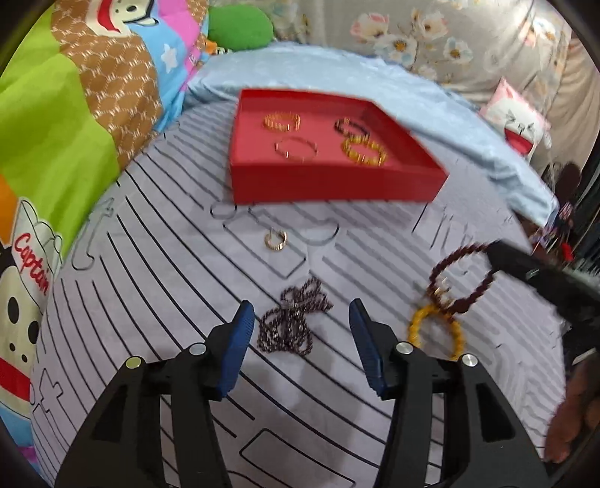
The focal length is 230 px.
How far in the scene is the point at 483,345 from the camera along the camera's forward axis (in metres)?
0.154

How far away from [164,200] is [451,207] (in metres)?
0.354

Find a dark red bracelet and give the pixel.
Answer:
(463,277)

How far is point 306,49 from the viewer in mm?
765

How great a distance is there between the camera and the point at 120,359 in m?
0.114

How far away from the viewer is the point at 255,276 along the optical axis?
0.174 metres

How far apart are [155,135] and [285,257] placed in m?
0.312

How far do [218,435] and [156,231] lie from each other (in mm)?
174

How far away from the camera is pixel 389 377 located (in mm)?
65

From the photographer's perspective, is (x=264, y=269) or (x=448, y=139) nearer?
(x=264, y=269)

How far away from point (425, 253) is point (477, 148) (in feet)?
1.487

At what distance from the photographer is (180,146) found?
266mm

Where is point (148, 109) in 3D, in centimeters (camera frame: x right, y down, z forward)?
(-23.6, -20.9, 25.6)

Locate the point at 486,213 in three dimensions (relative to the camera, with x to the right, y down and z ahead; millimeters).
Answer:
(300, -49, 280)

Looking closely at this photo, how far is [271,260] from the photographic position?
0.185 meters

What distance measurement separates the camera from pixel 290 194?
0.213 m

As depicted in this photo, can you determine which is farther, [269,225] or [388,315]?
[269,225]
